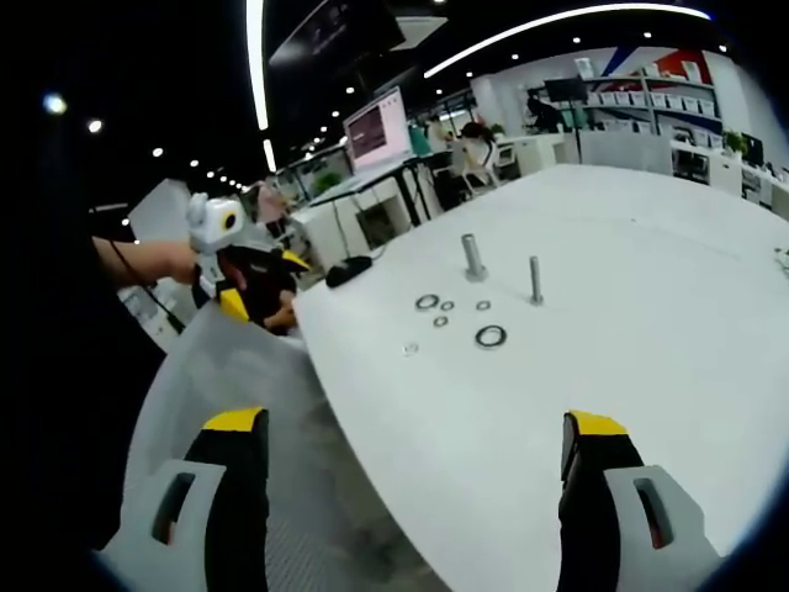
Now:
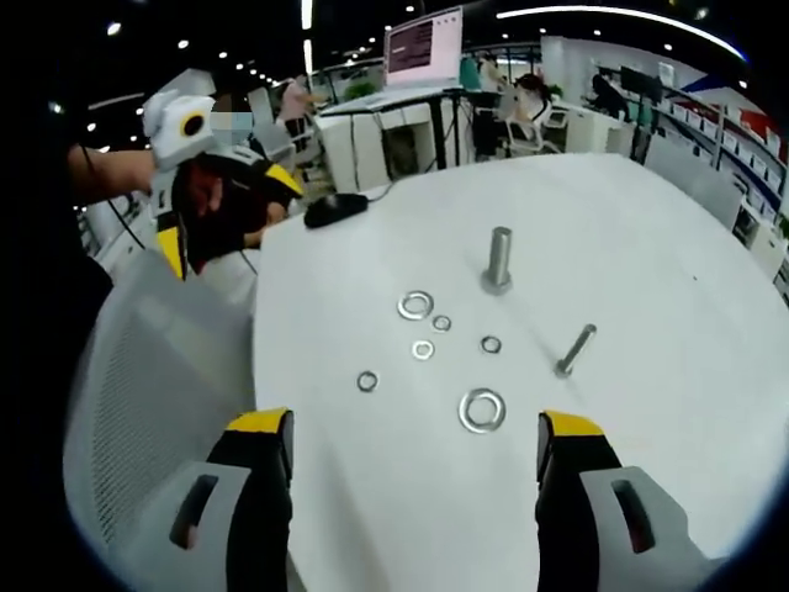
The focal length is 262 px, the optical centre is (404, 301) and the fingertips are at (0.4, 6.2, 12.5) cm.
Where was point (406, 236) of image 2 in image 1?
[407, 270]
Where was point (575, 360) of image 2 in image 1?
[537, 287]
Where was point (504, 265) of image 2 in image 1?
[478, 260]
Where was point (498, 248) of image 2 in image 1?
[469, 249]
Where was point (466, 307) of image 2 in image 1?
[461, 292]
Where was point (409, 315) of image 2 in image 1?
[424, 308]
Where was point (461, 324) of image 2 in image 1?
[460, 302]
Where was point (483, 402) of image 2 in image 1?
[489, 333]
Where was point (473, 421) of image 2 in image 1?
[485, 344]
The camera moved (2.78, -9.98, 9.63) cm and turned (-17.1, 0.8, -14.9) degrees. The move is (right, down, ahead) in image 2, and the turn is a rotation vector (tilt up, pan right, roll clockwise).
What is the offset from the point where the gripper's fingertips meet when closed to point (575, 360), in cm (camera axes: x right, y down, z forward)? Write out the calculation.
Match in image 1: (537, 287)
Lens distortion: too large to triangulate
Estimated depth ~ 16.2 cm
Right of the camera ~ 12.8 cm
Down from the camera ~ 4.4 cm
From the fingertips = (right, down, depth) - fingertips = (12.8, 4.4, 16.2) - (0.4, 6.2, 12.5) = (12.4, -1.8, 3.7) cm
If I closed now, would that point be between the fingertips? no
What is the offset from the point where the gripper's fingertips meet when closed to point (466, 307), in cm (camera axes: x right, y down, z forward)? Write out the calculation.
Match in image 1: (461, 292)
Lens distortion: small
Corrected for the turn = (461, 292) rotated by (17.1, -0.8, 14.9) degrees = (471, 227)
Disparity in y = 227 - 307 = -80 px
Pixels from centre = 227 - 301 = -74 px
Depth = (focal length * move down - pixels from centre * move ahead) / disparity = (262 * (-9.98) - (-74) * 9.63) / (-80) = (-2614.76 - (-712.62)) / (-80) = -1902.14 / (-80) = 23.8 cm
Right of the camera ~ 5.8 cm
Down from the camera ~ 0.6 cm
From the fingertips = (right, down, depth) - fingertips = (5.8, 0.6, 23.8) - (0.4, 6.2, 12.5) = (5.4, -5.6, 11.3) cm
If I closed now, would that point be between the fingertips? no
